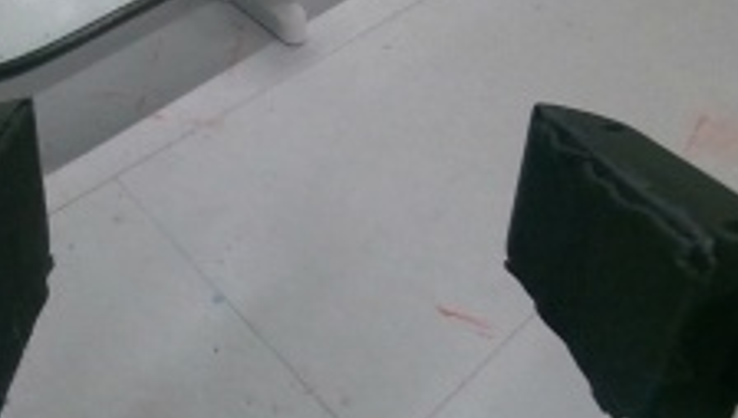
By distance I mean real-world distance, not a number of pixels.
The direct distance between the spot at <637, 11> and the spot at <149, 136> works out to 17.6 cm.
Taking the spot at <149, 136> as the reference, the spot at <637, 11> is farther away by 8.1 cm.
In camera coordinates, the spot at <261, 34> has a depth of 21.7 cm.
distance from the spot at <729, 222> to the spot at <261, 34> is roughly 15.9 cm
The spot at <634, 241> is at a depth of 9.2 cm.
